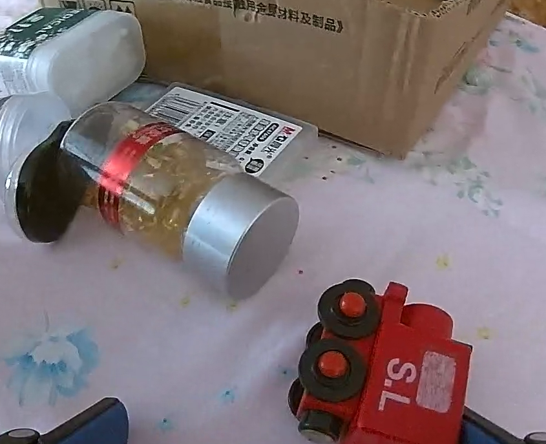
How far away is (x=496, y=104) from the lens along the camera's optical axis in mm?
262

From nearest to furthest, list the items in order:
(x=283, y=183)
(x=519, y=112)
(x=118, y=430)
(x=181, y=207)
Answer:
(x=118, y=430)
(x=181, y=207)
(x=283, y=183)
(x=519, y=112)

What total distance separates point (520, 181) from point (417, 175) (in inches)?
2.19

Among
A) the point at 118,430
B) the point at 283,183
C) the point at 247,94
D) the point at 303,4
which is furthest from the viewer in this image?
the point at 247,94

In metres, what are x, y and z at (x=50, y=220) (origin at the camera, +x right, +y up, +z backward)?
(-0.091, 0.003, -0.182)

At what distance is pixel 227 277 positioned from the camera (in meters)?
0.149

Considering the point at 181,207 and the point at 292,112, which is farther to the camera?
the point at 292,112

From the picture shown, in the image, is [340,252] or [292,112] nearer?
[340,252]

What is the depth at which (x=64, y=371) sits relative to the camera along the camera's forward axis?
0.505ft

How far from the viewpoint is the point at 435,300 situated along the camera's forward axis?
0.567ft

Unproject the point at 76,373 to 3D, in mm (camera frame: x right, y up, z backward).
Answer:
(-70, -51, -154)

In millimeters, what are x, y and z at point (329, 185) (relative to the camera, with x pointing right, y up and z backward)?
(25, 16, -212)

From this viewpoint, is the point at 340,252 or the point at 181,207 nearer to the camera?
the point at 181,207

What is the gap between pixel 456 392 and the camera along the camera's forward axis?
0.121 meters

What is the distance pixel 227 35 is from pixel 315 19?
0.049 metres

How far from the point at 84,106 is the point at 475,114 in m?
0.209

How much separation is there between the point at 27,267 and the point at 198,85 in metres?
0.128

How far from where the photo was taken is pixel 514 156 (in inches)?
9.08

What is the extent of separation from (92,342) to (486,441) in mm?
134

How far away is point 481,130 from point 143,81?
0.193 m

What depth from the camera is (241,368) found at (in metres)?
0.156

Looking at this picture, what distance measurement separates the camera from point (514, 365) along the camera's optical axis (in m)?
0.154

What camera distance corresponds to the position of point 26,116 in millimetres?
178
